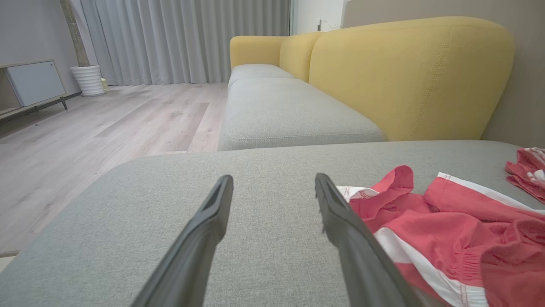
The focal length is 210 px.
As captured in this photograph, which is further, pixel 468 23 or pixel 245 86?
pixel 245 86

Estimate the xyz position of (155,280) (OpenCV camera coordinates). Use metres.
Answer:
(-0.032, 0.032, 0.056)

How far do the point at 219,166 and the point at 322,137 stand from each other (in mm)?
375

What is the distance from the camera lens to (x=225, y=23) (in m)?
3.209

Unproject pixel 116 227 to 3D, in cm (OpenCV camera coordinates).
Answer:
(-20.8, 8.7, 27.1)

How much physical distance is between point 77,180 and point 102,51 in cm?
323.8

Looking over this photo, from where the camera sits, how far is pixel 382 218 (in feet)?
0.759

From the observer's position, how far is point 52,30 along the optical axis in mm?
2239

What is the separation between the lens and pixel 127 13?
9.678 feet

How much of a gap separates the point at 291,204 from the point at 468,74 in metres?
0.664

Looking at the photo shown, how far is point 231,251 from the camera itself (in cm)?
23.6

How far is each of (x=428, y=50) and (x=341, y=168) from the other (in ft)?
1.663

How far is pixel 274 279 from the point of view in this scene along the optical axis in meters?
0.210

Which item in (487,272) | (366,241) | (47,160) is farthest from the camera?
(47,160)

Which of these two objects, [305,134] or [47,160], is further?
[47,160]

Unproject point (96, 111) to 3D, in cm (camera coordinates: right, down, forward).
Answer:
(-179.1, -51.6, 205.4)

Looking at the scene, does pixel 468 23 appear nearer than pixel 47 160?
Yes

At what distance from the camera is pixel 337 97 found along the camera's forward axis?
112.1 cm

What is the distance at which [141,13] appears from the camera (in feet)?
9.748

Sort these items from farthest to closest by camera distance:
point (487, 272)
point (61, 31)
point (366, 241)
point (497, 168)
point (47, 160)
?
1. point (61, 31)
2. point (47, 160)
3. point (497, 168)
4. point (487, 272)
5. point (366, 241)

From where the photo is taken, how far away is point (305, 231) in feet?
0.847

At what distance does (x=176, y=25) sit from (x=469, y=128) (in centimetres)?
379.8

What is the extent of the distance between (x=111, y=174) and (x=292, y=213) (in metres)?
0.373
